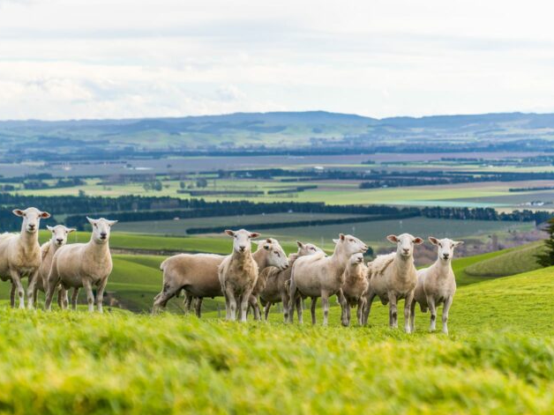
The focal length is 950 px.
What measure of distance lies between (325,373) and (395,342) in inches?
182

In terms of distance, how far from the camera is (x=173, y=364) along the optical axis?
28.7 ft

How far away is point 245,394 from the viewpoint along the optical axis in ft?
25.8

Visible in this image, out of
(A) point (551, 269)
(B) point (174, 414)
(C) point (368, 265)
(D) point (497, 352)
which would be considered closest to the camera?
(B) point (174, 414)

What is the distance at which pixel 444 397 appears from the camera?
326 inches

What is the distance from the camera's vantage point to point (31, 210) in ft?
80.8

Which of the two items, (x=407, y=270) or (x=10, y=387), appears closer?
(x=10, y=387)

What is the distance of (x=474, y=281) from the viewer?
247ft

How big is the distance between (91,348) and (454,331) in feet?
55.6

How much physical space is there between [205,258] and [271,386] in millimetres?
17315

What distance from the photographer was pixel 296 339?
479 inches

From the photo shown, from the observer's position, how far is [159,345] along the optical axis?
994 cm

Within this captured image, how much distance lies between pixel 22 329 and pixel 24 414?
397 centimetres

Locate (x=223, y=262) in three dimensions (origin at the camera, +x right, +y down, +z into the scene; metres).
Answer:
(-1.38, 1.42, 24.67)

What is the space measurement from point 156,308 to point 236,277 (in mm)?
2716

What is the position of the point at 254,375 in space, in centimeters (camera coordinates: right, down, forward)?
(-20, 152, 856)

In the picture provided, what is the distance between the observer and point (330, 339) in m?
12.4

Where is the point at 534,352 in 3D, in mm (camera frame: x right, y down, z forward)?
(2931, 1650, 10857)

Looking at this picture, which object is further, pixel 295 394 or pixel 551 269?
pixel 551 269

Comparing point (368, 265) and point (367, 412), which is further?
point (368, 265)

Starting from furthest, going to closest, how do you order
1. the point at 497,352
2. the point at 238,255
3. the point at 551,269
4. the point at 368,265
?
the point at 551,269, the point at 368,265, the point at 238,255, the point at 497,352

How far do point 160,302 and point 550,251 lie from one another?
5504cm

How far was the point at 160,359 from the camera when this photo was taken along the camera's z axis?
925 centimetres
